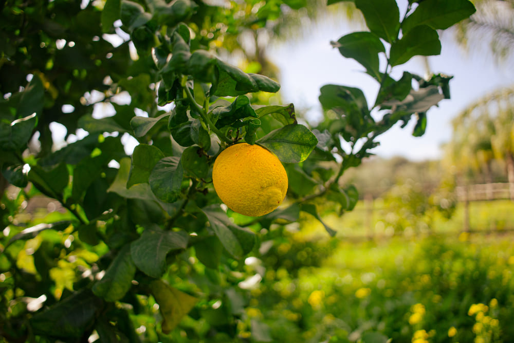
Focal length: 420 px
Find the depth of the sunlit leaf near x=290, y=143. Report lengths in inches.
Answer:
The camera is 16.2 in from the sunlit leaf near x=290, y=143.
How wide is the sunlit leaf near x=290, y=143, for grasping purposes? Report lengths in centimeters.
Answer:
Just about 3.8 cm.
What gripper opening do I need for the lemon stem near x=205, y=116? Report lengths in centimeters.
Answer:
Around 0.6 cm, I'd say.
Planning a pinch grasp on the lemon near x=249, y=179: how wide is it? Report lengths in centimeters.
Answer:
I'd put it at 7.2 cm.
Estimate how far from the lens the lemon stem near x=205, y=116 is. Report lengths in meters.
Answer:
Roughly 0.363 m from the viewpoint.
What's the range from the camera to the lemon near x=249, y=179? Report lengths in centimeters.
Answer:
37.4 cm from the camera.
